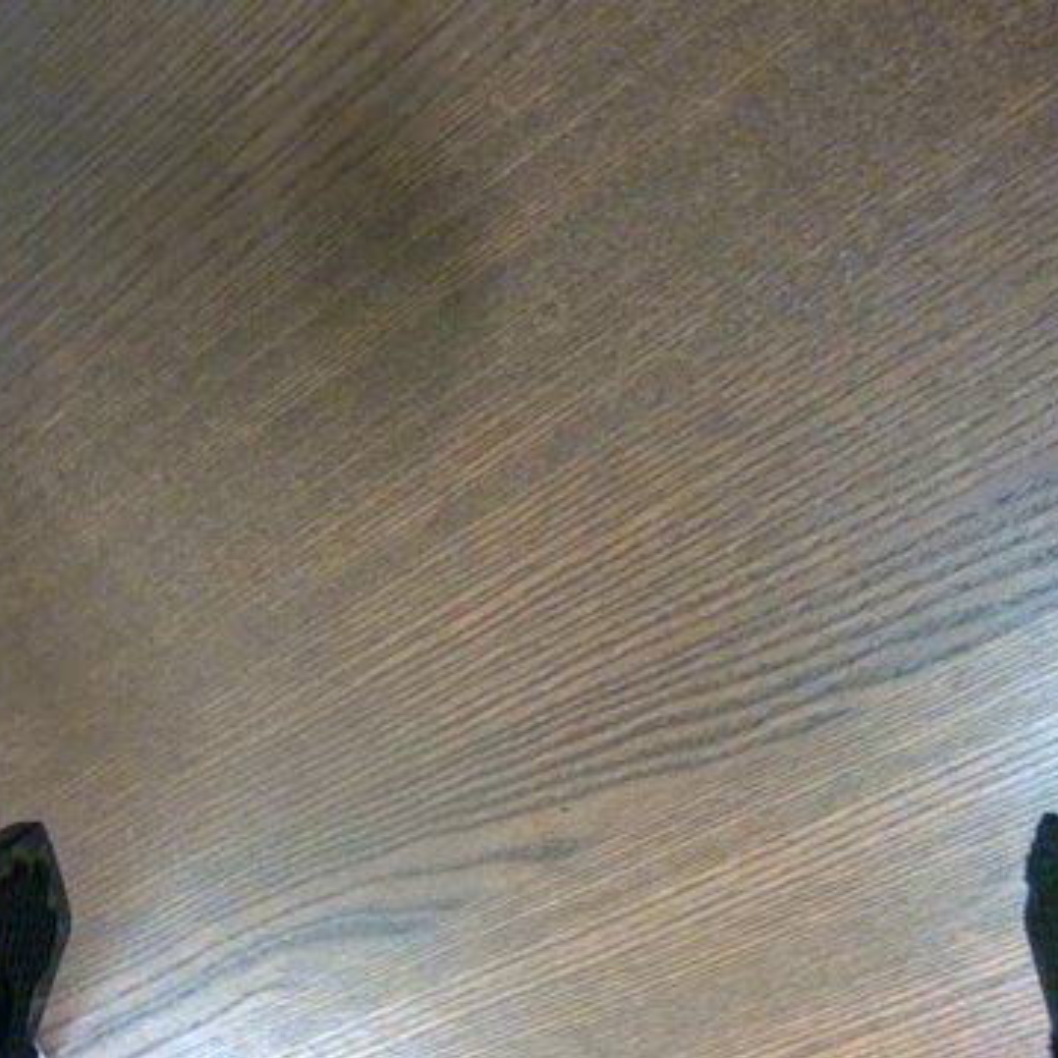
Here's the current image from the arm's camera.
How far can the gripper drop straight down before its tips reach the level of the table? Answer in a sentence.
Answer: I'd estimate 14.0 centimeters.
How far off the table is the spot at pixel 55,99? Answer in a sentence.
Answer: It's 0.0 centimeters up.
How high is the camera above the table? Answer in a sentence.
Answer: The camera is at 22.4 centimeters.
